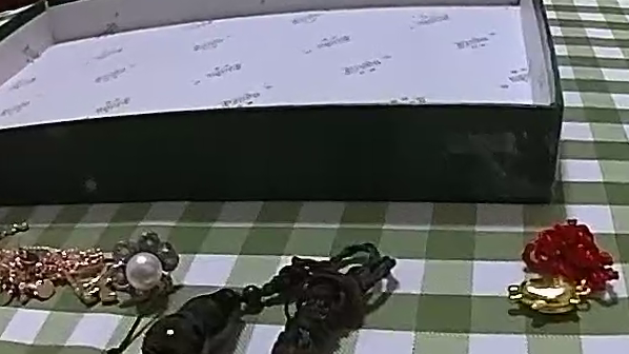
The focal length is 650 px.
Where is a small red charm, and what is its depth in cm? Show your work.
Location: (564, 253)
Opposite edges: (543, 231), (598, 293)
Size in pixels = √((598 - 543)² + (293 - 231)²) = 83 px
Physical size ≈ 2.3 cm
Depth = focal length · physical size / size in pixels = 650 · 2.3 / 83 = 18.0 cm
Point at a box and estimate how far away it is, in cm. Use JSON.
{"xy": [377, 77], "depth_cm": 28.6}
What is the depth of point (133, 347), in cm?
16.9
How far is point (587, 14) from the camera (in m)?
0.351
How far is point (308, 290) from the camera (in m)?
0.168
